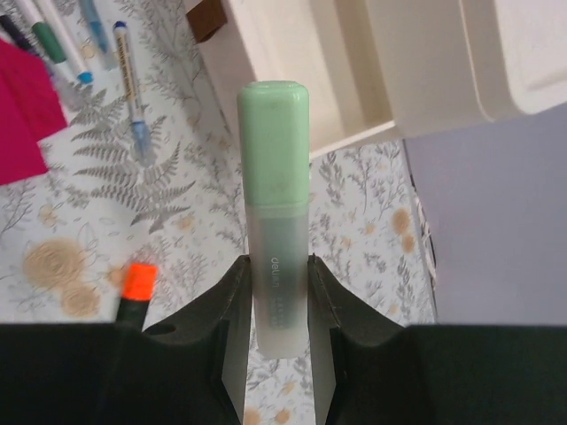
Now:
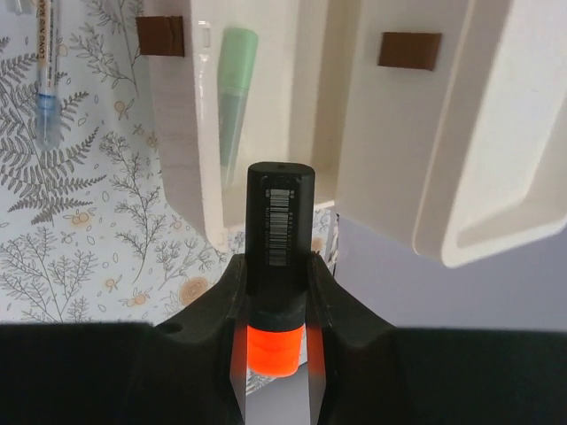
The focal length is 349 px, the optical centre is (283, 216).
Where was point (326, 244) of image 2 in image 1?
[413, 218]
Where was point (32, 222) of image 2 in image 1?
[149, 232]
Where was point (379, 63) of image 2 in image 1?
out of view
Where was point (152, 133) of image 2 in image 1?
[222, 137]
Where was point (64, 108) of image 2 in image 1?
[152, 132]
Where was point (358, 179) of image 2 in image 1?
[407, 89]
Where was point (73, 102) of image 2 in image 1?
[157, 125]
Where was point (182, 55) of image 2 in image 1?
[226, 22]
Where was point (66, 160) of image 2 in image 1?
[162, 174]
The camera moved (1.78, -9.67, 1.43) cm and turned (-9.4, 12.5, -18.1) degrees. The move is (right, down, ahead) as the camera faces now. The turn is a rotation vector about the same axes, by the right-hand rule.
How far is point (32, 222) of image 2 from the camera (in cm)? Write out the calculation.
Match in image 1: (149, 232)
Lens distortion: small
Without the rotation = (149, 232) rotated by (9.4, -12.5, 18.1) degrees = (61, 112)
Parallax in y = 112 - 222 = -110 px
Pixels from centre = 112 - 216 = -104 px
Depth = (focal length · move down - pixels from centre · move ahead) / parallax = (349 · (-9.67) - (-104) · 1.43) / (-110) = (-3374.83 - (-148.72)) / (-110) = -3226.11 / (-110) = 29.3 cm
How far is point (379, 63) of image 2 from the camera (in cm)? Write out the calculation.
Match in image 1: out of view, so can't triangulate
Depth by eye ≈ 23.7 cm
